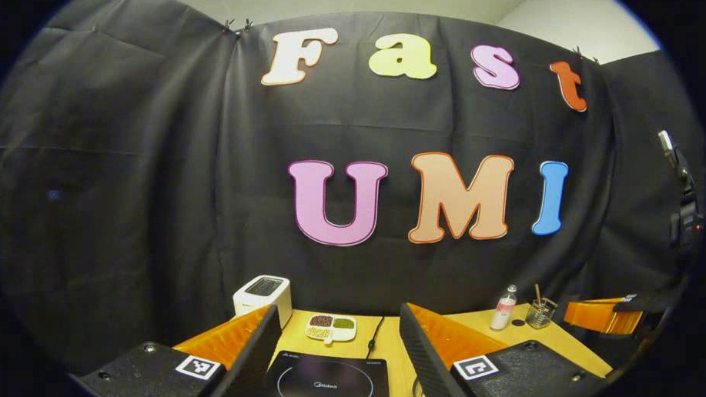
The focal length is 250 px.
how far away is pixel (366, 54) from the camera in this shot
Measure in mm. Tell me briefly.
Pixel (366, 54) has a depth from the camera of 680 mm.
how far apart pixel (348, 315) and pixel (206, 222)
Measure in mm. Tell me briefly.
The straight-line distance between pixel (348, 315) and pixel (206, 222) is 594 mm.
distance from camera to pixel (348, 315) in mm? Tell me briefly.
Along the camera's viewing axis, pixel (348, 315) is 744 mm out.
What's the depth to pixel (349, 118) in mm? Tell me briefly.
Seen from the camera, pixel (349, 118) lies at a depth of 700 mm.
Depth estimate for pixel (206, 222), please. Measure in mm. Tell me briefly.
In this image, the depth of pixel (206, 222) is roughly 715 mm.
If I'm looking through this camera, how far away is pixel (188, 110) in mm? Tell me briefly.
Pixel (188, 110) has a depth from the camera of 619 mm.
